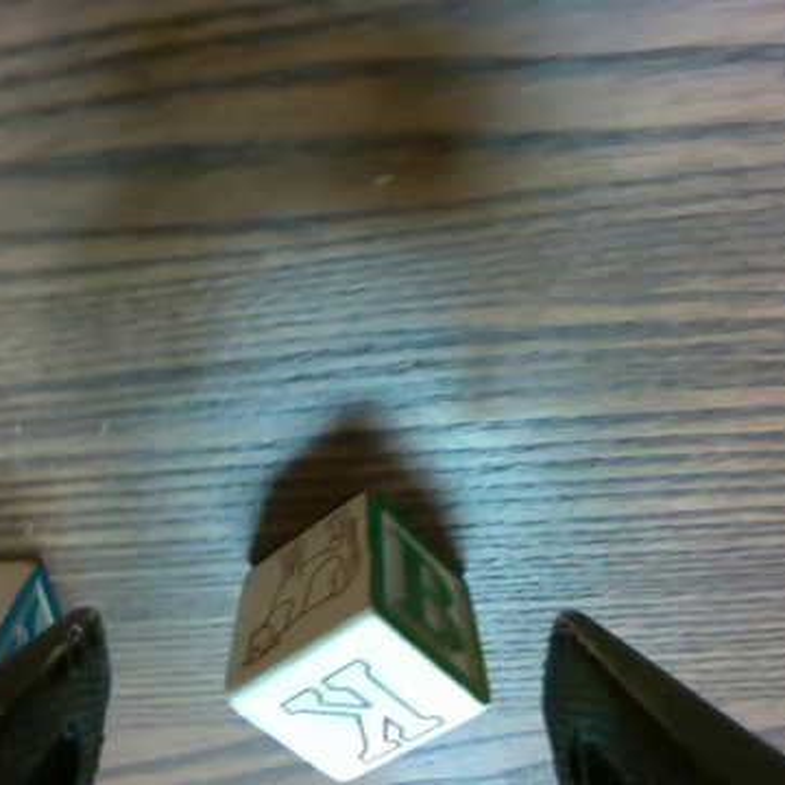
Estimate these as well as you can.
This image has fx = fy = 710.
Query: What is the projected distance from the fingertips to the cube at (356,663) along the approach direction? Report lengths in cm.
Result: roughly 0.6 cm
